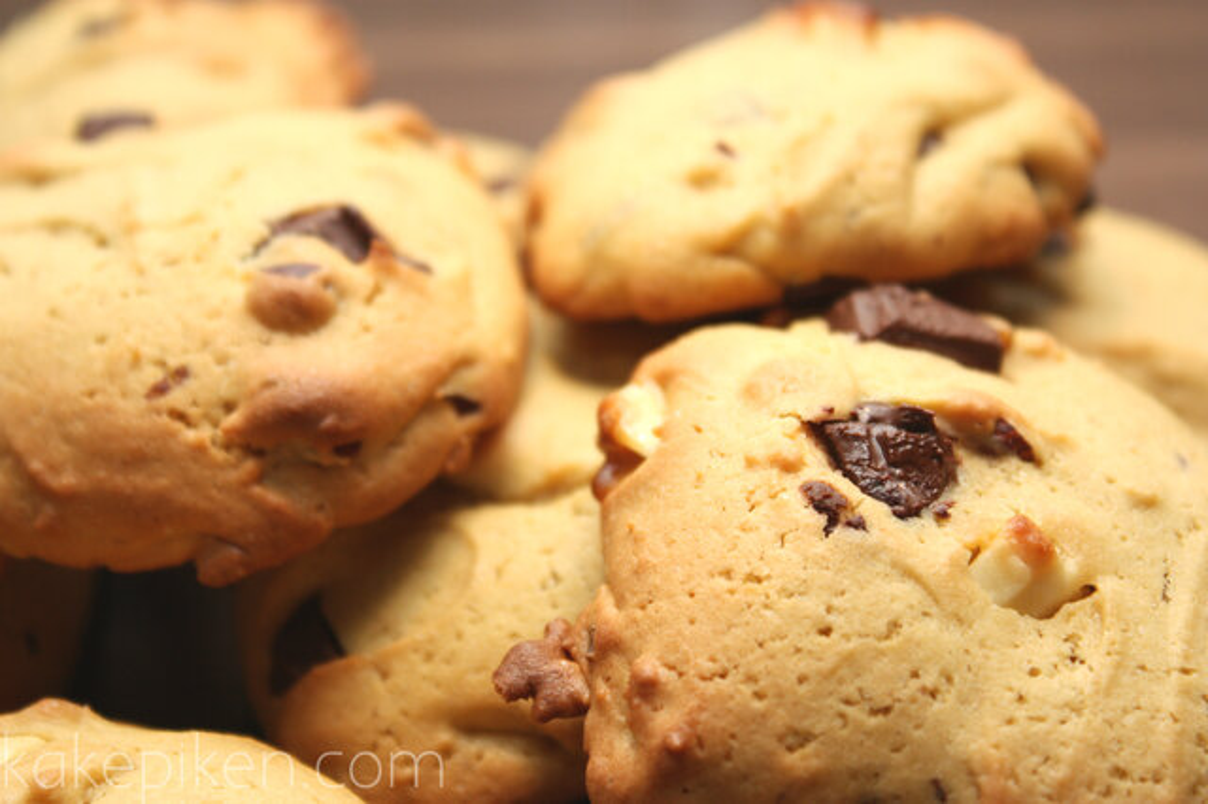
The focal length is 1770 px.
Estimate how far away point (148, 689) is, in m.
0.220
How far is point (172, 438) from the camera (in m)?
0.172
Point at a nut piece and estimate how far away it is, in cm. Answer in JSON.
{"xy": [1027, 570], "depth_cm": 16.0}
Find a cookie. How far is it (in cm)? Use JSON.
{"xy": [559, 408], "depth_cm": 19.7}
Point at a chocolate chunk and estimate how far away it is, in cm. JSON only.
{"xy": [918, 325], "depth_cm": 18.0}
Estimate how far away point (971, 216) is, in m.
0.190
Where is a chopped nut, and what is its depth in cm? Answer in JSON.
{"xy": [544, 676], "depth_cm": 16.4}
